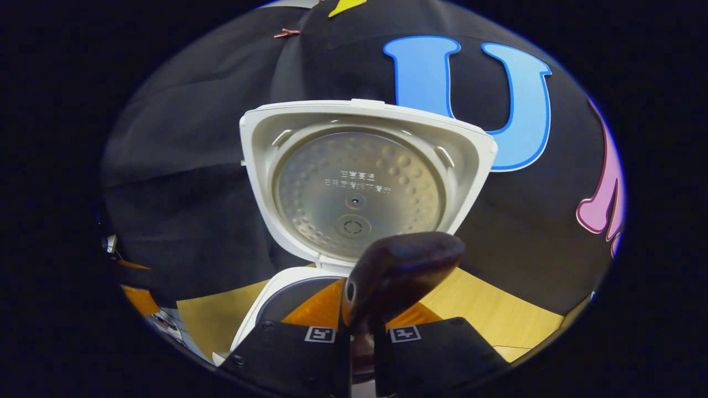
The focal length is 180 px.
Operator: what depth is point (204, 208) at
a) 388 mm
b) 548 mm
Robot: a
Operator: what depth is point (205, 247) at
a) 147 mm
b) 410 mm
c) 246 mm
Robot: b
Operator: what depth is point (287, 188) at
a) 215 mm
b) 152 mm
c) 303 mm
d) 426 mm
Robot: b
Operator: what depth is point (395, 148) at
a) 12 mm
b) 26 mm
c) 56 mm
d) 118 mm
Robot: d
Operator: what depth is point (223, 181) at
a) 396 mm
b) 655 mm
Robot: a
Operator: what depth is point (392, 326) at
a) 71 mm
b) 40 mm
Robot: a
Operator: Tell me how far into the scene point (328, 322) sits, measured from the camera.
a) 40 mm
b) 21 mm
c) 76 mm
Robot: c
